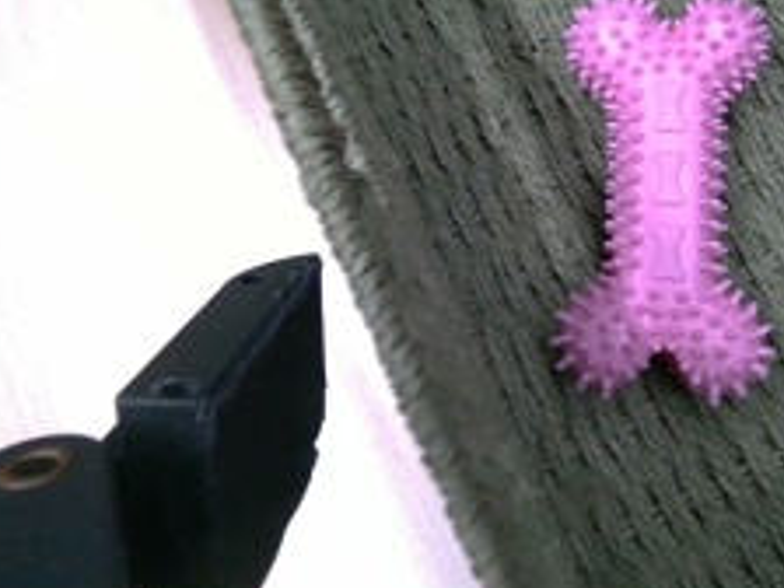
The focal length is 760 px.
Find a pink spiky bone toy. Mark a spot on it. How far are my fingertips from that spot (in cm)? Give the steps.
Where the fingertips would meet: pixel (549, 292), depth ~ 11.2 cm
Pink spiky bone toy: pixel (663, 68), depth ~ 21.4 cm
Forward = object depth - fingertip depth = 21.4 - 11.2 = 10.2 cm
Right of the fingertips ~ 4.0 cm
Down from the fingertips ~ -5.7 cm
Total distance = sqrt(forward**2 + right**2 + down**2) = sqrt(10.2**2 + 4.0**2 + (-5.7)**2) = 12.4 cm
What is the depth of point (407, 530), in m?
0.234
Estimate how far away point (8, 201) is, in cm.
27.5
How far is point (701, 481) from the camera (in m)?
0.221
